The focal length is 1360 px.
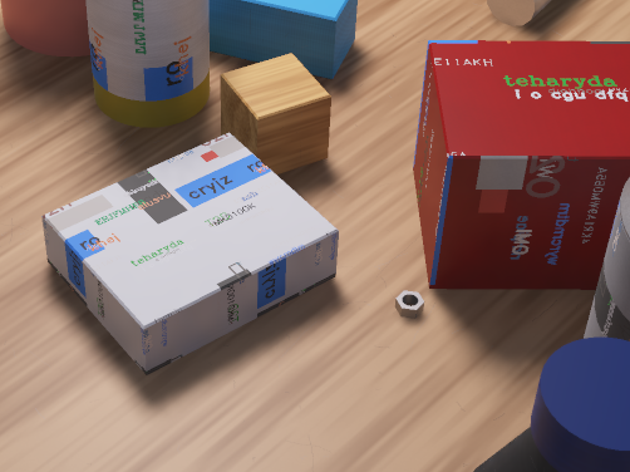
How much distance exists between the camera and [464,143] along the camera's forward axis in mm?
496

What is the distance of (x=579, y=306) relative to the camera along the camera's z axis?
1.753ft

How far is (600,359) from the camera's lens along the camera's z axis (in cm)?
28.4

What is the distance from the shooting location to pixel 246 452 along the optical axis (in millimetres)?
476

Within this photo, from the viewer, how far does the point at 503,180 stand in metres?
0.499

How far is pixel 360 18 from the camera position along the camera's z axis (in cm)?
67.3

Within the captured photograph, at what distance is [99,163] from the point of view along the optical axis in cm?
58.5

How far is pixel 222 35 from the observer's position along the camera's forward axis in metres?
0.638

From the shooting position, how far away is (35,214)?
1.839 ft
